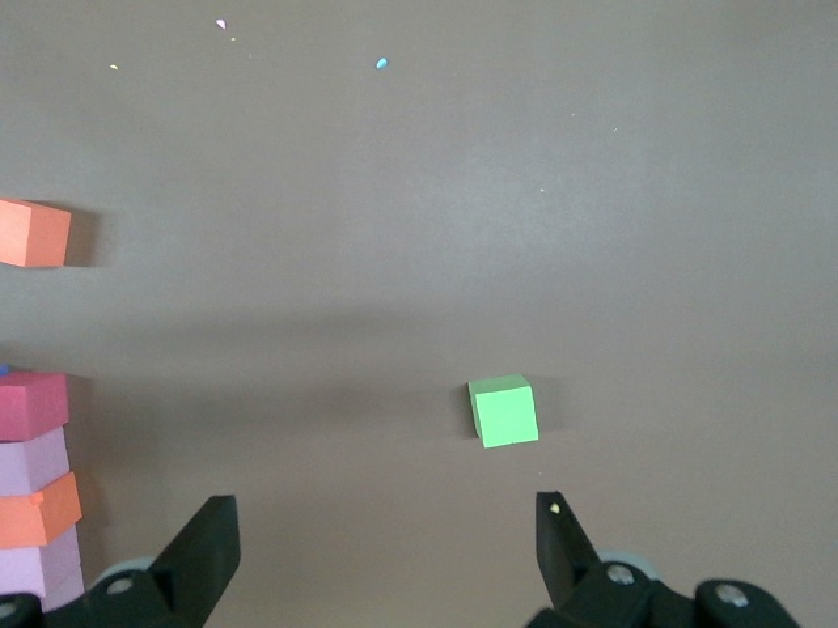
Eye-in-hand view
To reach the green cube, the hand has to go right.
